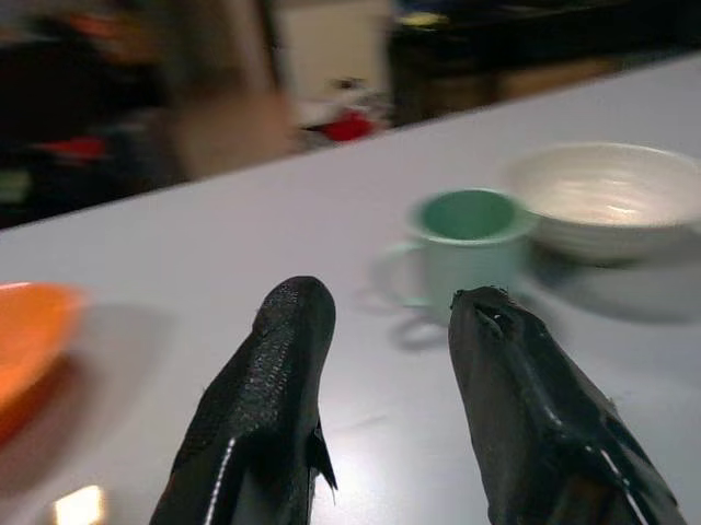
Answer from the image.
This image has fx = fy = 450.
Is the spot at column 297, row 405 located more distant from the camera compared to the spot at column 329, row 305? Write 1 for yes and 0 for no.
0
Compare the depth of the spot at column 387, row 503 and the spot at column 267, row 329. Which is farther?
The spot at column 387, row 503.
How far does the spot at column 35, row 354 sit from the spot at column 297, row 405, in inches? A rough figure will do.
13 inches.
Can you tell if the spot at column 35, row 354 is more than 8 inches away from the camera? Write 1 for yes and 0 for no.
1
Work out which of the spot at column 550, row 187 and the spot at column 299, row 334 is closer to the camera.
The spot at column 299, row 334.
